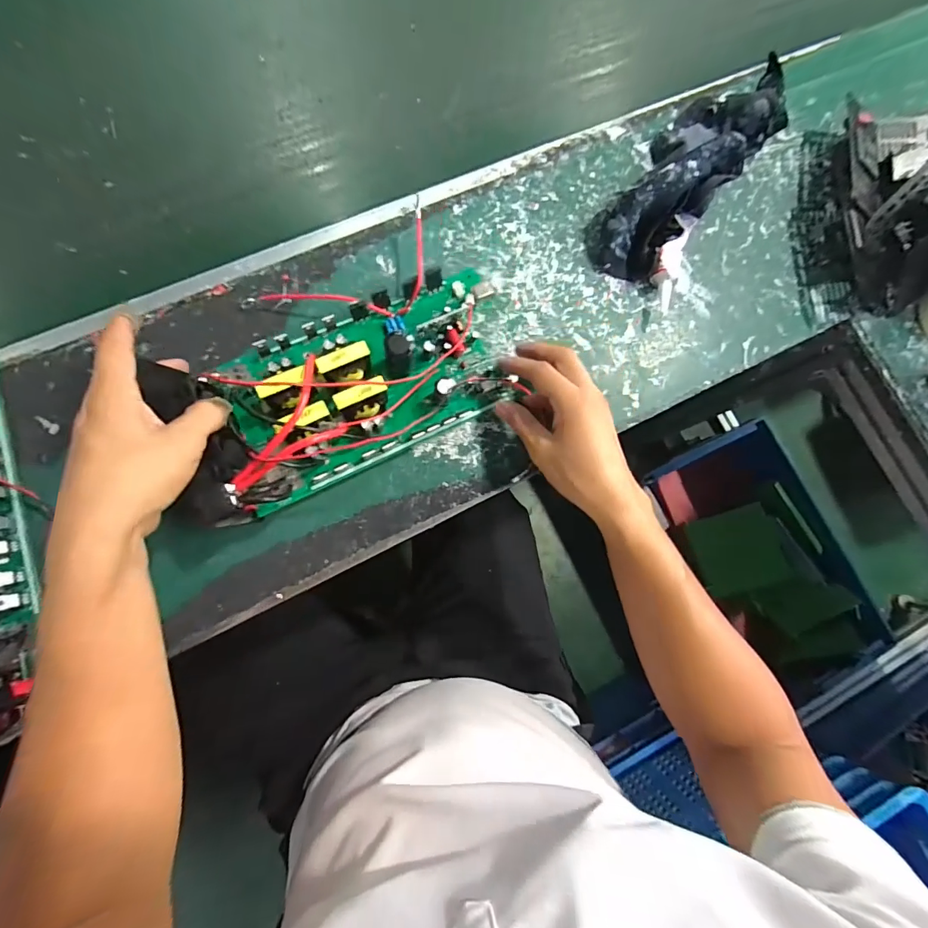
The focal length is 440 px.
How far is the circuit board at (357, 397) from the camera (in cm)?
35.4
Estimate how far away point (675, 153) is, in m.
0.384
